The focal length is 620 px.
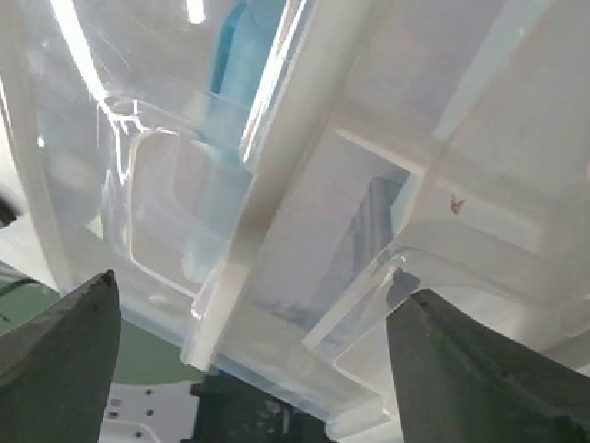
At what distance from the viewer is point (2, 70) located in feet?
0.436

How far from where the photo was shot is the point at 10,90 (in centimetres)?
13.8

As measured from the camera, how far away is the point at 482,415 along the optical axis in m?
0.088

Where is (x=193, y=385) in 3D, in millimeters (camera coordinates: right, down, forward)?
(-83, 133, 499)

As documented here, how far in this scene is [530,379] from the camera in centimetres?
8.6

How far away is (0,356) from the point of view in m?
0.090

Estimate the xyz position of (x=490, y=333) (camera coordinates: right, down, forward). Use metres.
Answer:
(0.033, 0.019, 0.106)

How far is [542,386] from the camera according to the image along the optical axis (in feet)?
0.271

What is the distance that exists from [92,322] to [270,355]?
0.079 m

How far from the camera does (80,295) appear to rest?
120 millimetres

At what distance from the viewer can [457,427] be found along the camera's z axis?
9.8cm

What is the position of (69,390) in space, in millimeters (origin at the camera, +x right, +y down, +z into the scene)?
(-39, 29, 104)

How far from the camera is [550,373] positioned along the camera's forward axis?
89mm
